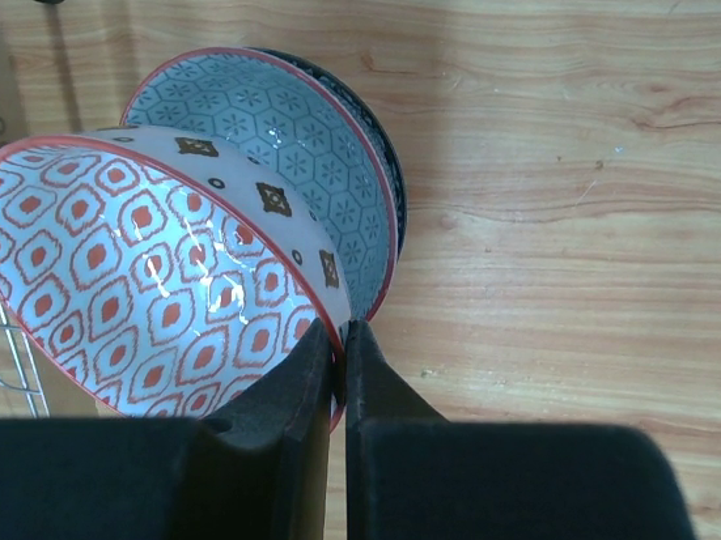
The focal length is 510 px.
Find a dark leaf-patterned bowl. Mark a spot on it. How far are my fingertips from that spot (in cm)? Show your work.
Where the fingertips would meet: at (341, 333), depth ≈ 14.9 cm
Dark leaf-patterned bowl: at (250, 98), depth ≈ 15.0 cm
Ahead = object depth − fingertip depth = 15.0 − 14.9 = 0.1 cm
Right of the fingertips ≈ -2.7 cm
Down from the fingertips ≈ -6.9 cm
Total distance = √(ahead² + right² + down²) = √(0.1² + (-2.7)² + (-6.9)²) = 7.4 cm
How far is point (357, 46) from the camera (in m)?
0.23
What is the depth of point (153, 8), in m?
0.23
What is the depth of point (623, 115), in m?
0.22
